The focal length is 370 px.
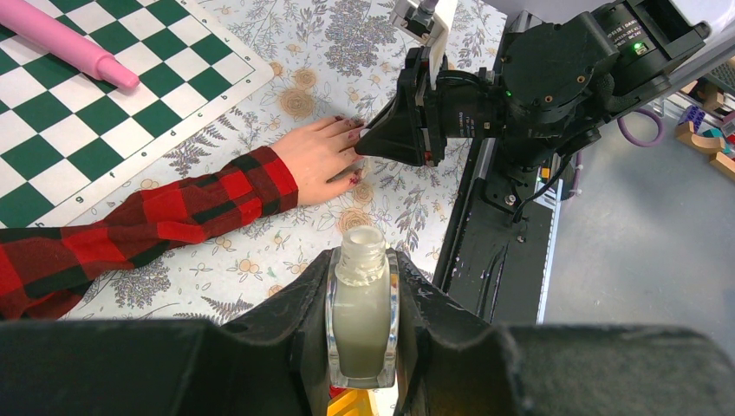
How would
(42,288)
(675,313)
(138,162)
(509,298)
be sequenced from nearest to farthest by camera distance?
(42,288) → (138,162) → (509,298) → (675,313)

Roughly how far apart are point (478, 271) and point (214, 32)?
44.7cm

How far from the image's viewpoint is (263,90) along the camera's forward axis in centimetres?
46.2

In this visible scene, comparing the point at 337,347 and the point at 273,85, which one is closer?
the point at 337,347

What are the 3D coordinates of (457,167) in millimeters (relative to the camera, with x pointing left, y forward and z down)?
(-119, 504, -60)

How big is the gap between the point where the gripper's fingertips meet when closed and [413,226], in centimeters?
30.9

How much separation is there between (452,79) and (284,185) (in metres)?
0.187

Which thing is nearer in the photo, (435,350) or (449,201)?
(435,350)

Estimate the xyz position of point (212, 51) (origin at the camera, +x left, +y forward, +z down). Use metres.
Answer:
(0.195, 0.461, -0.200)

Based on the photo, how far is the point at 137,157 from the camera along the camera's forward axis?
0.390 metres

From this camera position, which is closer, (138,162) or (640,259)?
(138,162)

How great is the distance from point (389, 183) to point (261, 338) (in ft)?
1.330

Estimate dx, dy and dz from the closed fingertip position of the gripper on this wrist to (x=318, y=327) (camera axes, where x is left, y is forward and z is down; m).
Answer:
(0.011, -0.055, 0.011)

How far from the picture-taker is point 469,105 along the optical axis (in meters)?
0.324

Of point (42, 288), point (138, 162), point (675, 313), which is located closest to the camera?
point (42, 288)

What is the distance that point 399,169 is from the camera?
47.7 cm

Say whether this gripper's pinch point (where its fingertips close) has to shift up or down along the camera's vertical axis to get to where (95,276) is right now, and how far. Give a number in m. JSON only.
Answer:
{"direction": "down", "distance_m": 0.035}

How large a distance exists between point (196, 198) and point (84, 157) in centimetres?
14.3

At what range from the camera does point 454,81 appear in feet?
1.063

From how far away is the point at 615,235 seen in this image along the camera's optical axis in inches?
21.21

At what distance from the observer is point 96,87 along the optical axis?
0.403m

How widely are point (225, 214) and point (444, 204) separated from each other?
0.264 m

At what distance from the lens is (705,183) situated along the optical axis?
64.0 centimetres

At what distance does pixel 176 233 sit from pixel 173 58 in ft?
0.791

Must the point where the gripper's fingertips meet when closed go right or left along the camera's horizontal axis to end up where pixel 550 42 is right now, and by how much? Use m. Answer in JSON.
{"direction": "right", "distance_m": 0.122}

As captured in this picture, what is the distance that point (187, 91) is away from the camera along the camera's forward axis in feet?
1.419

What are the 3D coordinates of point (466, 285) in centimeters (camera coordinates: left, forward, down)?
(-11.6, 44.3, 8.8)
